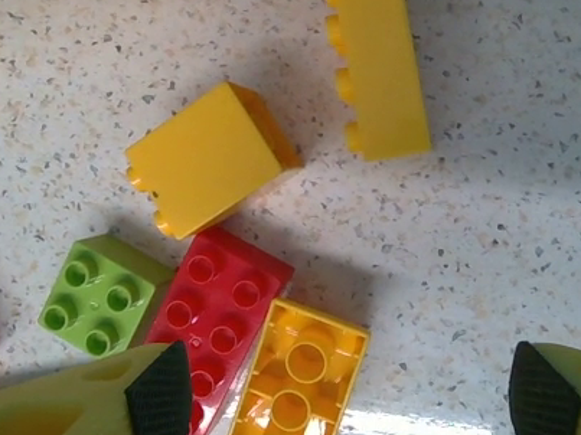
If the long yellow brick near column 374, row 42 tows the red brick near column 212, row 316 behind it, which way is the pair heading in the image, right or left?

Right.

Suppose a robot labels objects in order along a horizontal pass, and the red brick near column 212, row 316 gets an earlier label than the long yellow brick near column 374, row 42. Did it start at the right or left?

Left.

